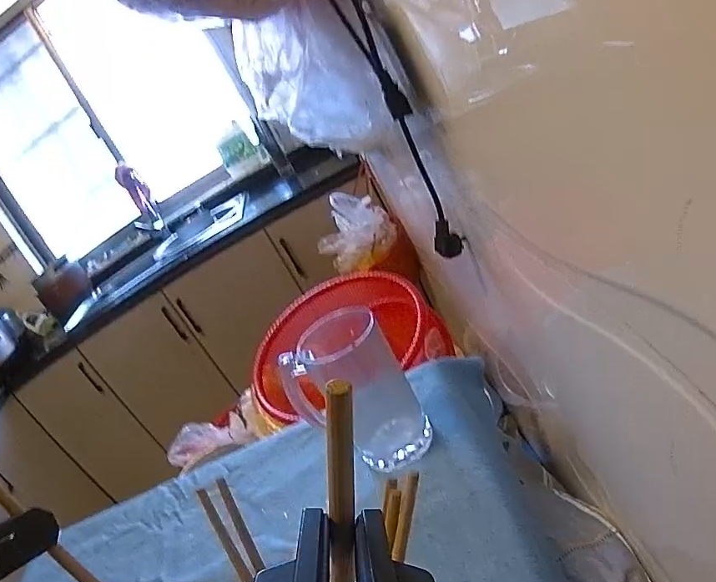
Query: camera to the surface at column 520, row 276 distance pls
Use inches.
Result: 20.0 in
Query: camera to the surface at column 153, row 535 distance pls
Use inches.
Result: 22.0 in
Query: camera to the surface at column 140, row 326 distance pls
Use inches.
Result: 60.0 in
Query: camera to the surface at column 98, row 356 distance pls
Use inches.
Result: 60.4 in
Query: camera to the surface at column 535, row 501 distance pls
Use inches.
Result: 23.8 in
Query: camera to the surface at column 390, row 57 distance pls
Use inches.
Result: 19.4 in
